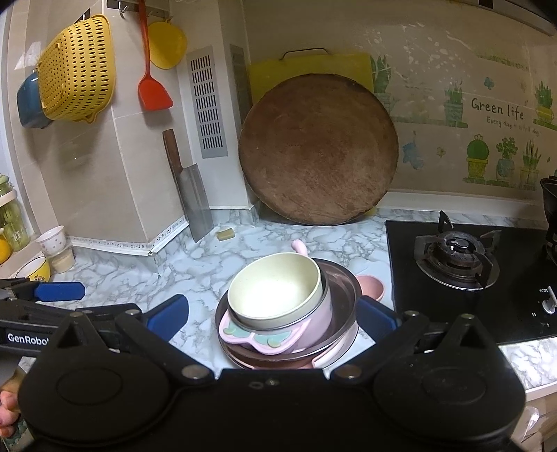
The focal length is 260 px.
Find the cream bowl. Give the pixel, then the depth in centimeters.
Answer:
(275, 292), 33.3 centimeters

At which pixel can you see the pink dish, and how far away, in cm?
(268, 337), 25.5 cm

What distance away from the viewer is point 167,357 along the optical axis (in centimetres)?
6.1

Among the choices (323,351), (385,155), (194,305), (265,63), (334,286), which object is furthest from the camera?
(265,63)

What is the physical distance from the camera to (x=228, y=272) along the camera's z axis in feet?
1.781

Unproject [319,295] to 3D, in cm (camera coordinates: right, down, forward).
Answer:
(4.9, 6.3, 27.0)

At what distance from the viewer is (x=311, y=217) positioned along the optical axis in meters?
0.670

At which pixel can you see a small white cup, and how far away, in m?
(52,238), 0.566 m

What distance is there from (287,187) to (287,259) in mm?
337

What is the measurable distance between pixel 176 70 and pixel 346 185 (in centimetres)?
54.4

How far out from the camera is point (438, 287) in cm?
39.8

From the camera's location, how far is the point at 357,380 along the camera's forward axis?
0.174 feet

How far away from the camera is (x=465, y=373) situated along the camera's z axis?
4.5 cm

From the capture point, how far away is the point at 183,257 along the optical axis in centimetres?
62.3

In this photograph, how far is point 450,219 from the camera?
618mm

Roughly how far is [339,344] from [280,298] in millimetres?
95

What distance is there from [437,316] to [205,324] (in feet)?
1.261

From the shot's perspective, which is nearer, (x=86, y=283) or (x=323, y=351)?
(x=323, y=351)

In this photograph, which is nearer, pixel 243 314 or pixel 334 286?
pixel 243 314

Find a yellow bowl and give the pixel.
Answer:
(37, 269)

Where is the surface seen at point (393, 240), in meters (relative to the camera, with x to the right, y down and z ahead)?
(0.284, 0.009, 0.565)
